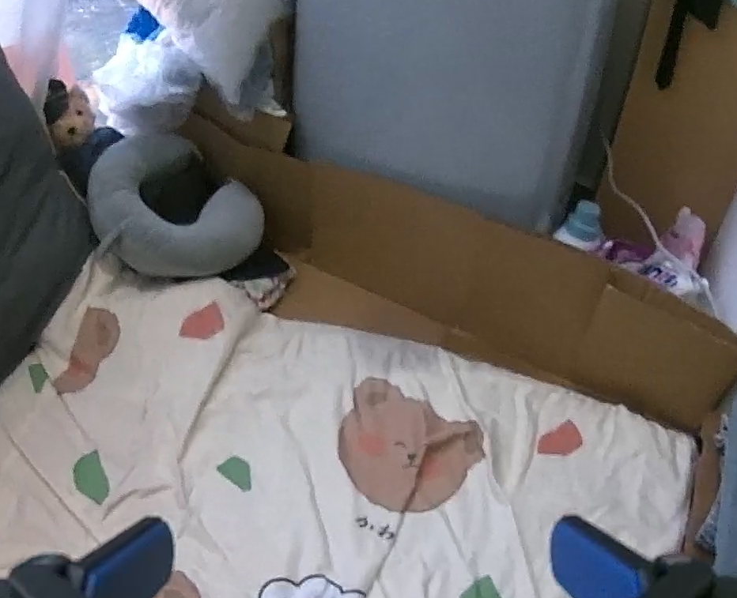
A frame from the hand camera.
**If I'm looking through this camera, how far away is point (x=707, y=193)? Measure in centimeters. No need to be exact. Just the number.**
89

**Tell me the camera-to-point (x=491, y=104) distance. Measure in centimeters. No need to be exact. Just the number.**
79

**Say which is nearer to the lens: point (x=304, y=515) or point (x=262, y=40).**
point (x=304, y=515)

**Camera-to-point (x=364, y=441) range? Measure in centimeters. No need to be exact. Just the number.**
74

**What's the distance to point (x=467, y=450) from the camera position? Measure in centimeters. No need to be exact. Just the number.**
74

